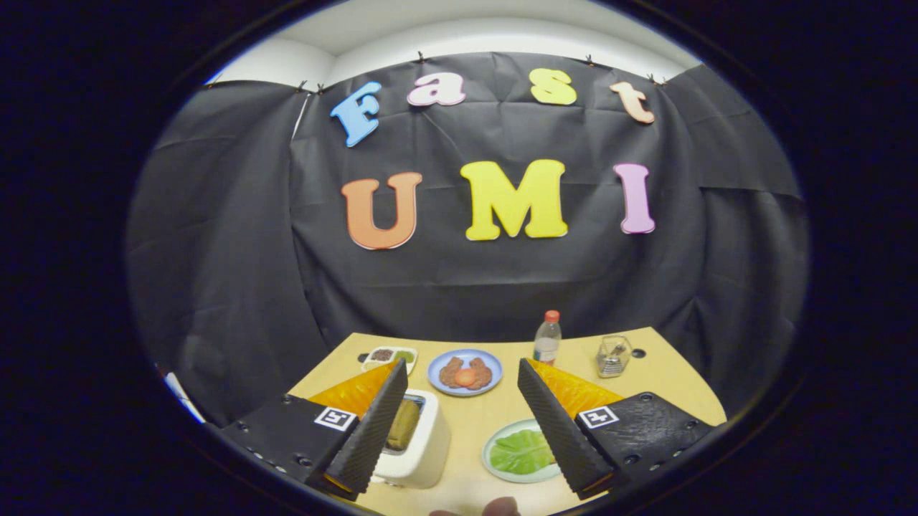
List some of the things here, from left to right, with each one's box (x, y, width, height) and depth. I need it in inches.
- colorful foam letter: [331, 82, 51, 65], 27.2 in
- colorful foam letter: [341, 172, 81, 77], 32.2 in
- blue plate: [427, 348, 76, 49], 25.6 in
- brown meat: [439, 357, 24, 31], 22.0 in
- colorful foam letter: [460, 160, 107, 81], 29.4 in
- brown meat: [468, 358, 24, 33], 21.7 in
- clear plastic bottle: [533, 310, 29, 55], 19.2 in
- clear glass cup: [596, 335, 36, 43], 18.6 in
- colorful foam letter: [613, 164, 43, 70], 27.0 in

